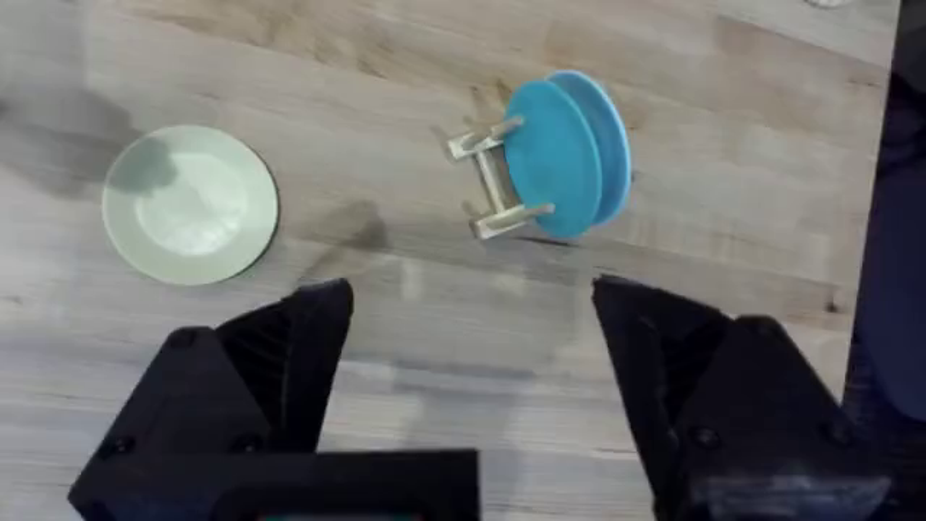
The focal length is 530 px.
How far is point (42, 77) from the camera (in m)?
0.36
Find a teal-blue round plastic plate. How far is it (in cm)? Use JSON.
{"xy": [551, 149], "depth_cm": 36.7}
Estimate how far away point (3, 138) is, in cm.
35.7
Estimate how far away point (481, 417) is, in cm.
43.8
